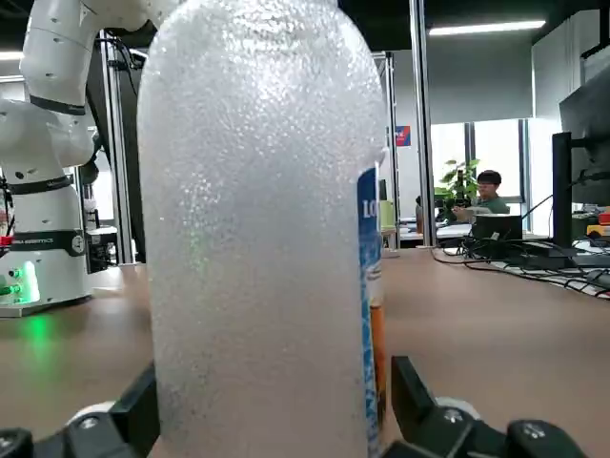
Input: Work out whether the point at [420, 270] or the point at [73, 317] is the more distant one. Answer in a sentence.
Output: Between the point at [420, 270] and the point at [73, 317], the one lying at greater depth is the point at [420, 270].
Input: From the point at [412, 359], how far is the point at [30, 163]? Reply in plain English.
Output: Straight-line distance, the point at [412, 359] to the point at [30, 163]: 73.1 cm.
Input: Which is at less depth: the point at [412, 359] or the point at [346, 411]? Answer in a sentence.
Output: Looking at the point at [412, 359] and the point at [346, 411], the camera sits closer to the point at [346, 411].
